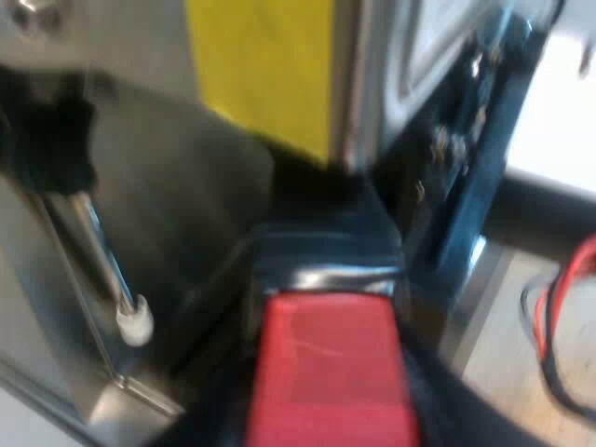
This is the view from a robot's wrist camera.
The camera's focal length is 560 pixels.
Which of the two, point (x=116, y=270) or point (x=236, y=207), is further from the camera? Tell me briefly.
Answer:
That would be point (x=236, y=207).
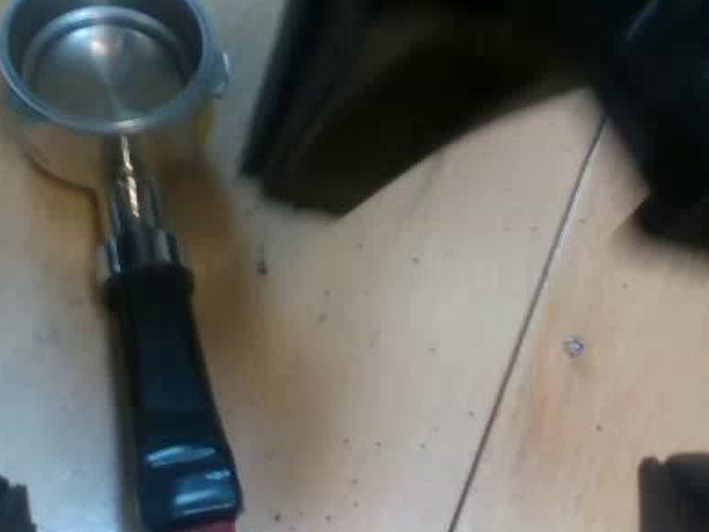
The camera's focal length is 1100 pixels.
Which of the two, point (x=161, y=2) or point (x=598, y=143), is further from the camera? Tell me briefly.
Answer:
That would be point (x=598, y=143).
